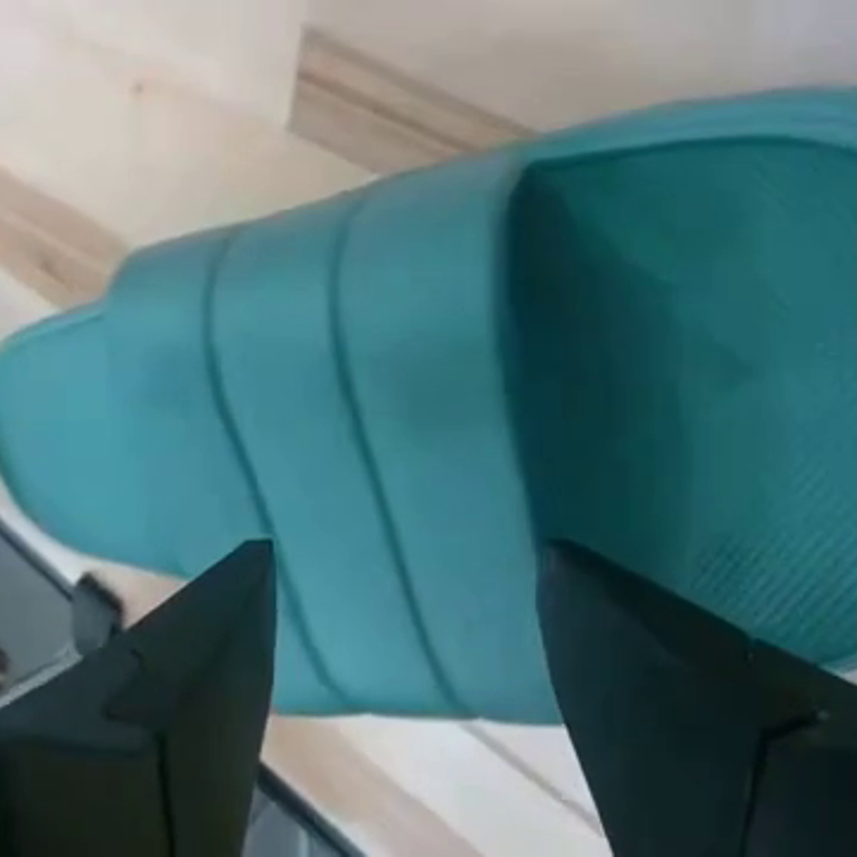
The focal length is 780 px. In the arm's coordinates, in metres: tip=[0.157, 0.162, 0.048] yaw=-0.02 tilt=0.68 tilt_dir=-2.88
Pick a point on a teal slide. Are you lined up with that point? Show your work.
Teal slide: at (684, 336)
Going straight down, the gripper lands at: (476, 501)
Error right in the image ~ 0.018 m
Error up in the image ~ 0.022 m
Image right, in the arm's axes = (cos(yaw), sin(yaw)) = (cos(-0.02), sin(-0.02)) = (1.000, -0.020)
Image up, in the arm's axes = (-sin(yaw), cos(yaw)) = (0.020, 1.000)
Move = error right * image right + error up * image up = 0.018 * (1.000, -0.020) + 0.022 * (0.020, 1.000) = (0.018, 0.022) m
Target = tip + move = (0.157, 0.162) + (0.018, 0.022) = (0.175, 0.184) m
Distance to move = sqrt(0.018**2 + 0.022**2) = 0.028 m
Lined up (within 0.02 m)? 0.028 >= 0.02, so no
